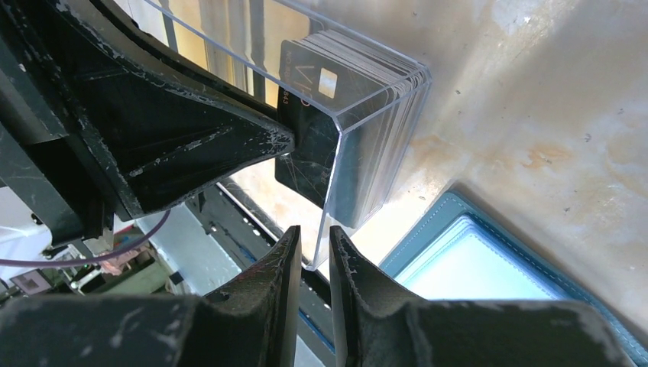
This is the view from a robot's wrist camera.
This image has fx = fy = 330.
1. farther from camera: pixel (423, 258) or pixel (75, 228)?
Pixel (423, 258)
2. What distance separates pixel (515, 66) from the camera? A rough figure will do. Spell it out.
Twelve centimetres
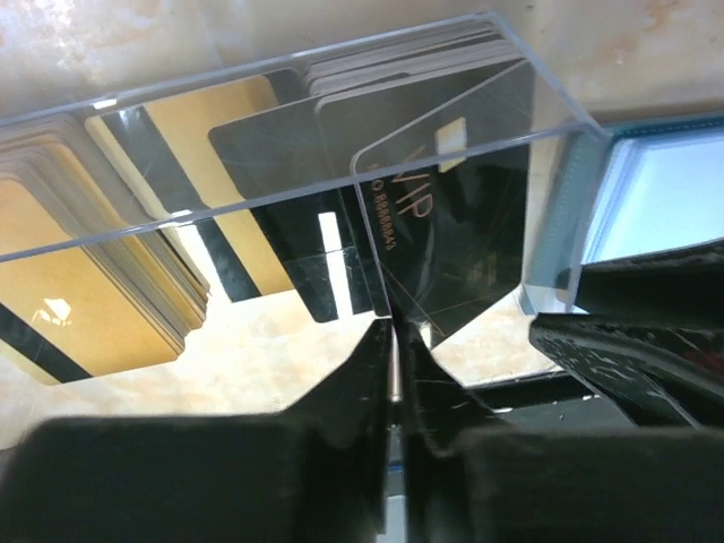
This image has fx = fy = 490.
3. farther from camera: pixel (141, 354) or pixel (94, 70)?
Pixel (141, 354)
4. What distance separates pixel (619, 333) from the camera? A rough figure will do. Spell it out.
Eleven centimetres
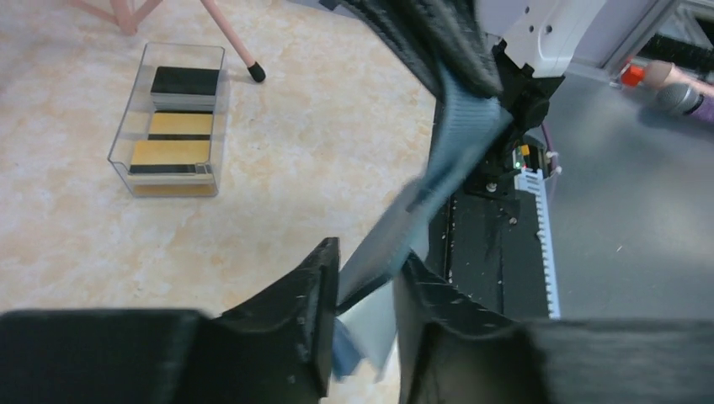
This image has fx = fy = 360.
5. farther from camera: pixel (236, 47) or pixel (272, 204)?
Pixel (236, 47)
6. What distance separates pixel (2, 139) from the camera? A rough figure will do. Spell it out.
Forty-one centimetres
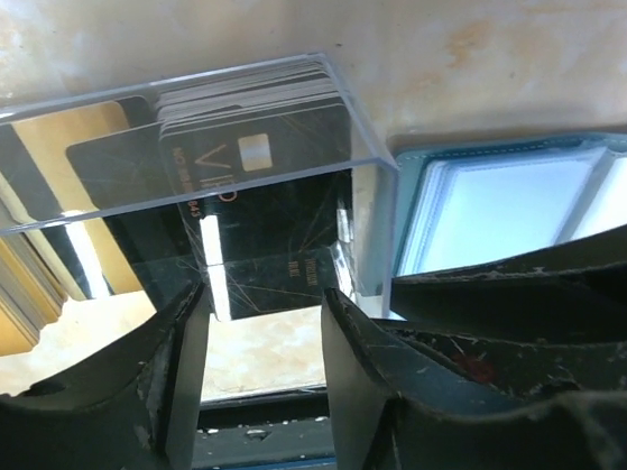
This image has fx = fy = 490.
7. farther from camera: pixel (420, 338) or pixel (381, 25)?
Pixel (381, 25)
8. What distance separates pixel (187, 95) from the camera? A rough figure will do. Spell it out.
Fifteen centimetres
